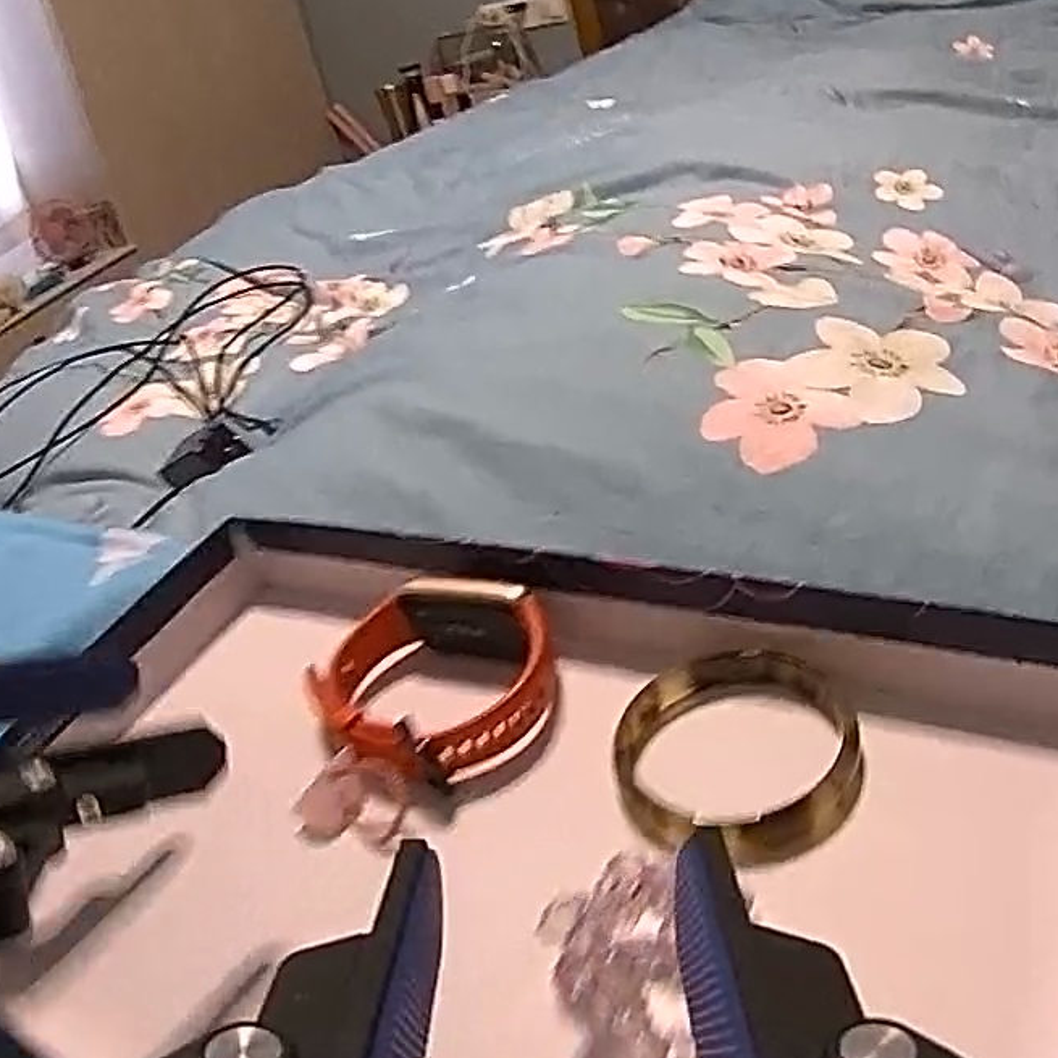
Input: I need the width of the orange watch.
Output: From the image, the width of the orange watch is estimated at 66 millimetres.
